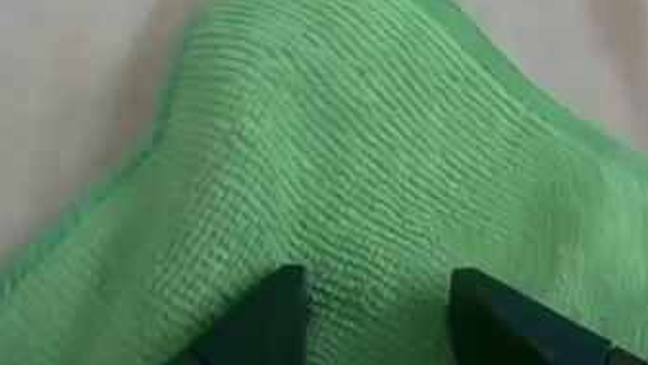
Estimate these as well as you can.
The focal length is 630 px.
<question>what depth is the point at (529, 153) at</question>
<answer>Depth: 4.9 in.</answer>
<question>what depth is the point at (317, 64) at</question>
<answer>Depth: 4.9 in.</answer>
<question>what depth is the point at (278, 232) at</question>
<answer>Depth: 4.4 in.</answer>
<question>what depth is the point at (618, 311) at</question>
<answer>Depth: 4.4 in.</answer>
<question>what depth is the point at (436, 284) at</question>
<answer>Depth: 4.4 in.</answer>
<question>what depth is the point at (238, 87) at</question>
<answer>Depth: 4.7 in.</answer>
